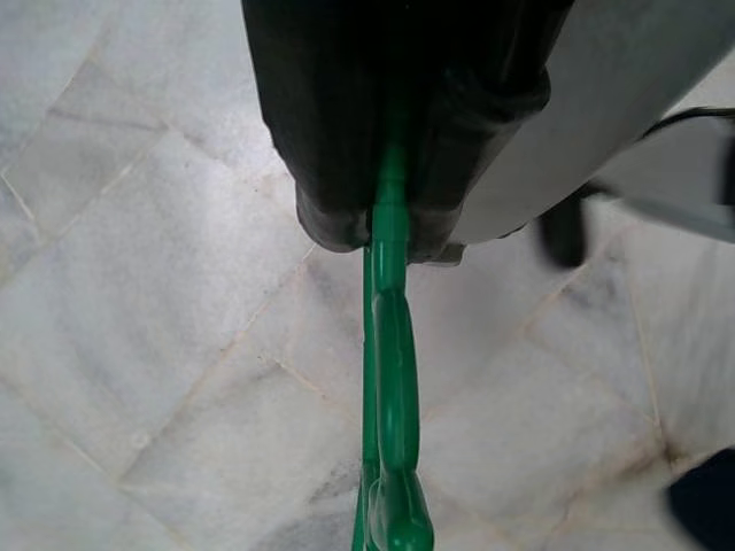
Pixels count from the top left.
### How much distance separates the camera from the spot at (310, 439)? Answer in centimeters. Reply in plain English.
The spot at (310, 439) sits 58.8 centimeters from the camera.

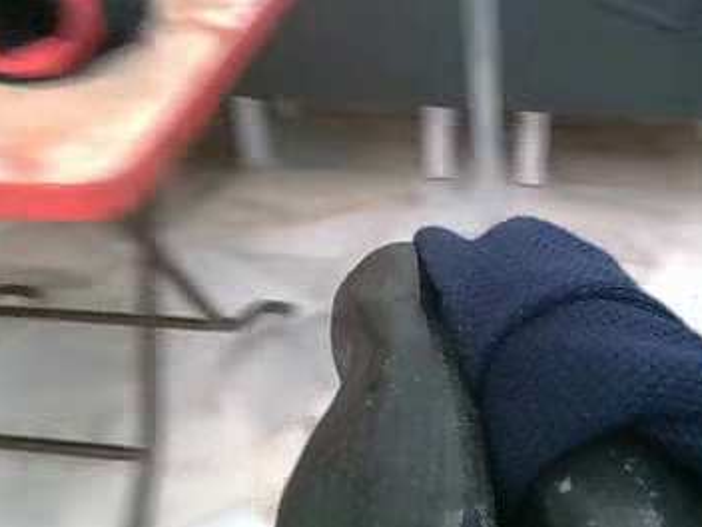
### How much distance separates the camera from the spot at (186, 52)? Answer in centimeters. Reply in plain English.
The spot at (186, 52) sits 45.7 centimeters from the camera.

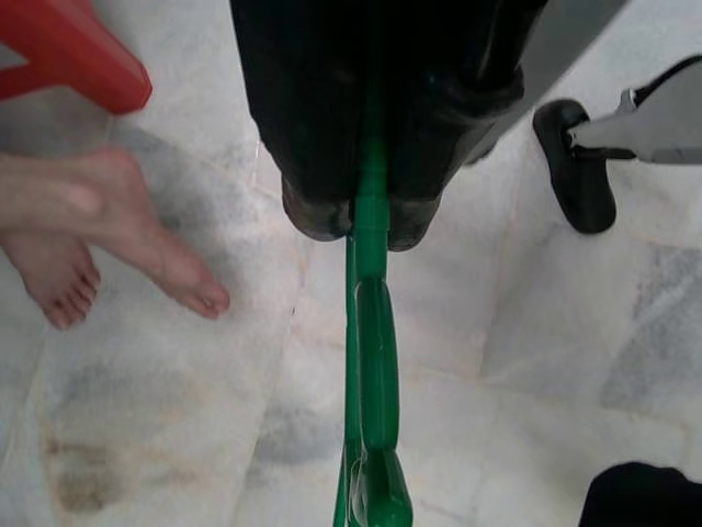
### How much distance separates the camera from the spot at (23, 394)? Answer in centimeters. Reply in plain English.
The spot at (23, 394) sits 58.7 centimeters from the camera.

